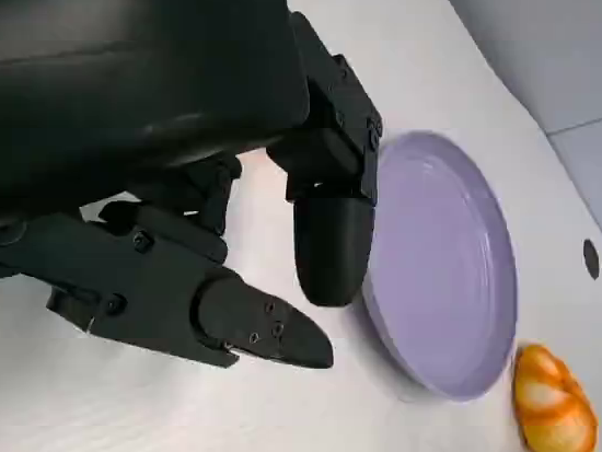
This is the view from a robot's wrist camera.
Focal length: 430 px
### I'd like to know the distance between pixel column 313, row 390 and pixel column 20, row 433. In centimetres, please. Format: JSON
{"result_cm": 13.9}

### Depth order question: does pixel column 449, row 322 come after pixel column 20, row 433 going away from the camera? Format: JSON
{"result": true}

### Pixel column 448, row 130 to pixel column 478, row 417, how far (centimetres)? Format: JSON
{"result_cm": 25.0}

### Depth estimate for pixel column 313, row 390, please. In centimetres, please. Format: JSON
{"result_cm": 24.2}

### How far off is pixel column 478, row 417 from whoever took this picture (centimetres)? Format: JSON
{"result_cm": 33.7}

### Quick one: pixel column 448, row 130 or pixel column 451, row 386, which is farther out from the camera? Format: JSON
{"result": "pixel column 448, row 130"}

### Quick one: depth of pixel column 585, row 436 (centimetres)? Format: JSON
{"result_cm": 34.1}

